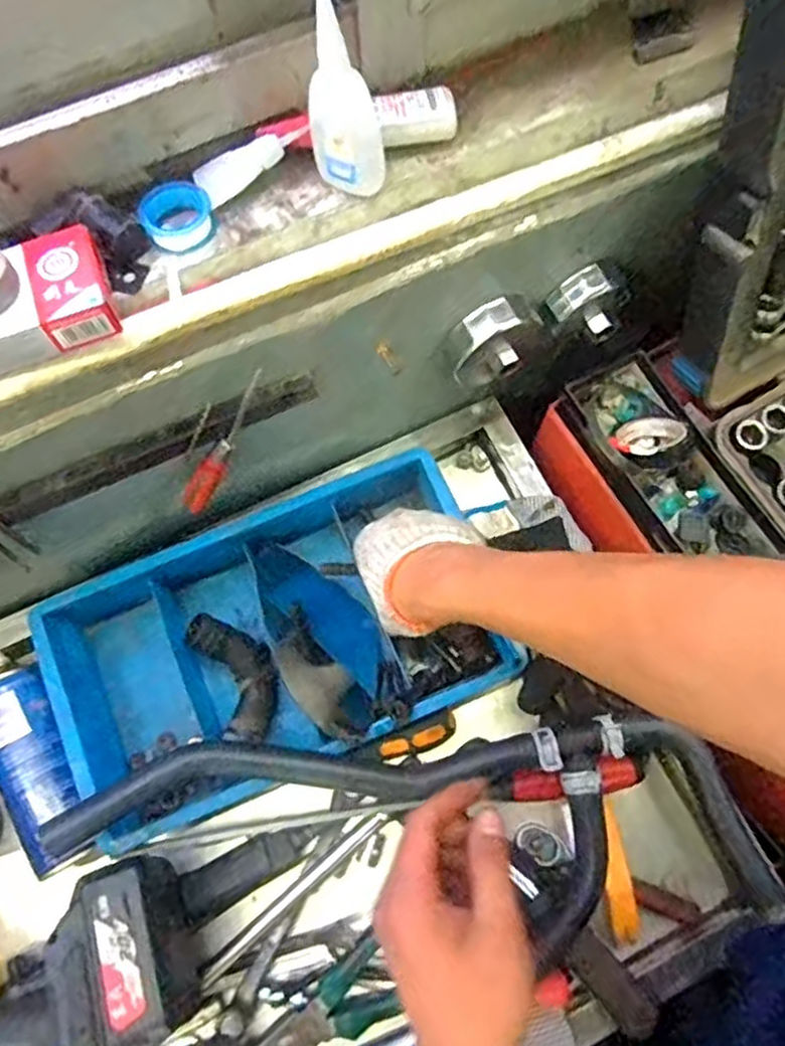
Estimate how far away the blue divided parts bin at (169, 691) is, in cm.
60.0
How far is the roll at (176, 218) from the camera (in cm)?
42.0
